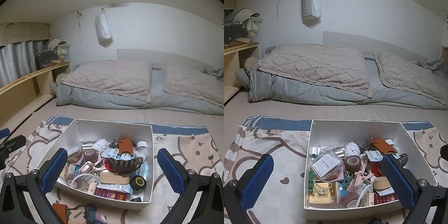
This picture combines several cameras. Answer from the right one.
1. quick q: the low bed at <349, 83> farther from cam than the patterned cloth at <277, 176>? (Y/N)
Y
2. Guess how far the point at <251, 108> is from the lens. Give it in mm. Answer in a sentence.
The point at <251, 108> is at a depth of 578 mm.
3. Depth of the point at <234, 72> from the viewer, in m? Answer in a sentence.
The distance from the camera to the point at <234, 72> is 0.664 m.
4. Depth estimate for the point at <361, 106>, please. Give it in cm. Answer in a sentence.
The distance between the lens and the point at <361, 106> is 77.8 cm.
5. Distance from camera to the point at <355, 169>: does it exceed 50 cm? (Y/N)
N
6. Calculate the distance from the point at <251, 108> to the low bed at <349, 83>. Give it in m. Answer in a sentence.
Going straight from the point at <251, 108> to the low bed at <349, 83> covers 0.571 m.
